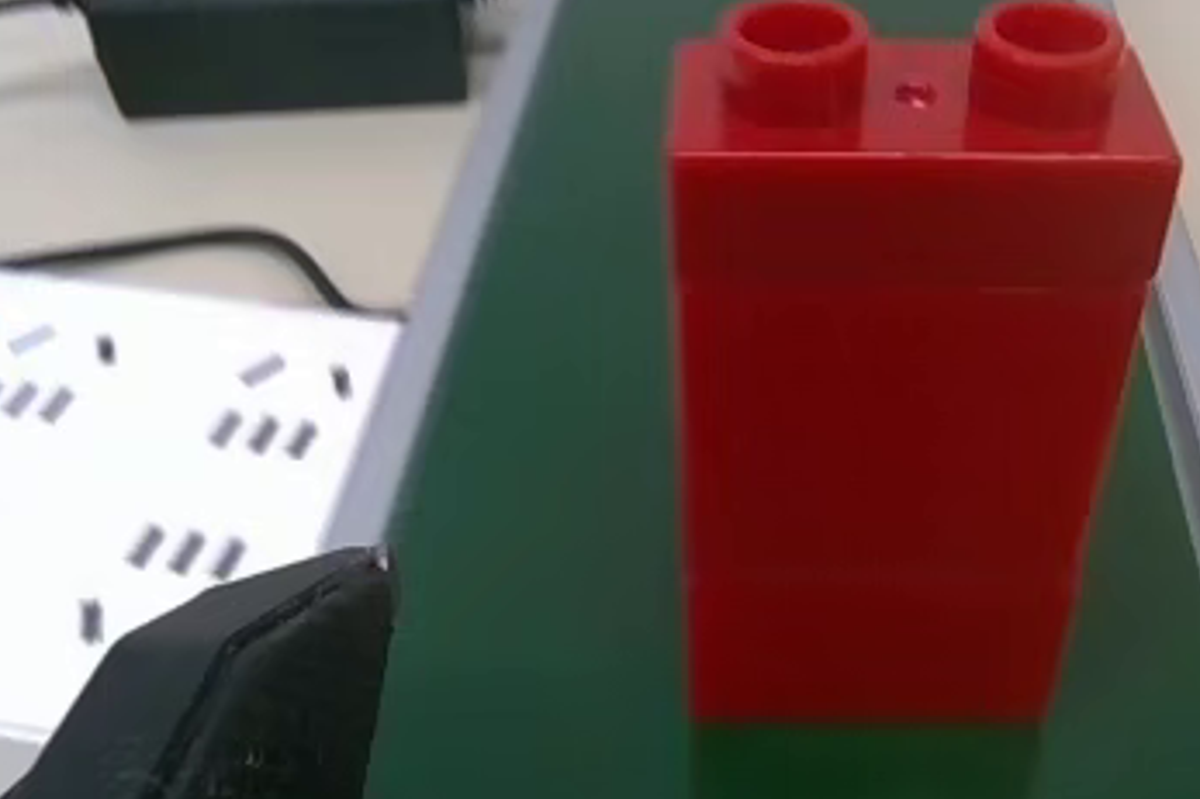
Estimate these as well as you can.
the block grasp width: 31 mm
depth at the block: 96 mm
